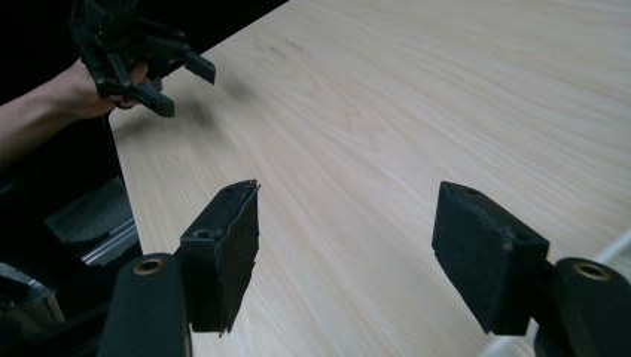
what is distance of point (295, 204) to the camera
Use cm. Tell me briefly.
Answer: 29.3 centimetres.
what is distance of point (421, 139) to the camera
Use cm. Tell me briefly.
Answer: 29.4 centimetres.
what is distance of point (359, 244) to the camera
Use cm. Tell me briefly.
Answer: 25.1 centimetres.
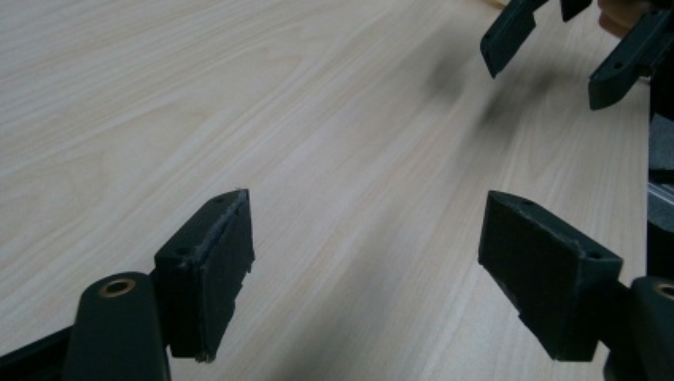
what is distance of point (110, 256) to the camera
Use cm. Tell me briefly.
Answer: 13.6 centimetres.
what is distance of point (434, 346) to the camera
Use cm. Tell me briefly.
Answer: 13.9 centimetres.
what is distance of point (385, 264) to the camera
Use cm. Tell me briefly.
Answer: 15.7 centimetres.
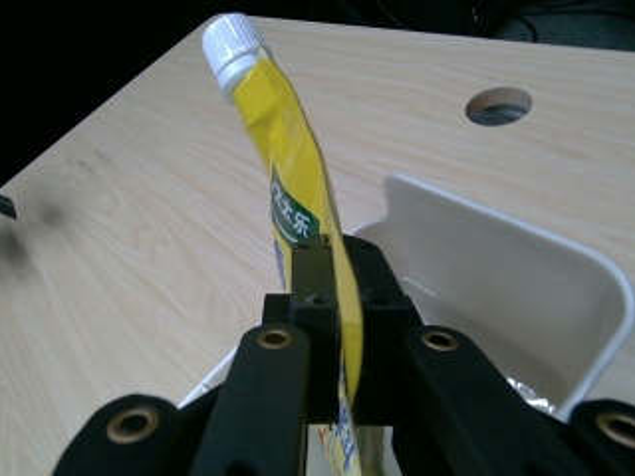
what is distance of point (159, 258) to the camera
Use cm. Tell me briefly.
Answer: 38.5 centimetres.
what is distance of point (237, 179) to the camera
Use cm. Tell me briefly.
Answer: 41.5 centimetres.
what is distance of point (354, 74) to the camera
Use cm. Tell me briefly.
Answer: 45.6 centimetres.
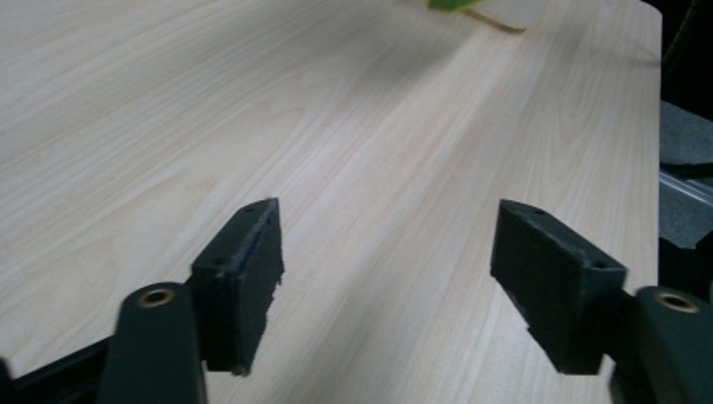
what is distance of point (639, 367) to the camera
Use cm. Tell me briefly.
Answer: 6.2 centimetres.
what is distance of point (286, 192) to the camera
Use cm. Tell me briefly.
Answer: 20.1 centimetres.
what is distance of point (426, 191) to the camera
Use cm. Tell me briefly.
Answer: 21.9 centimetres.
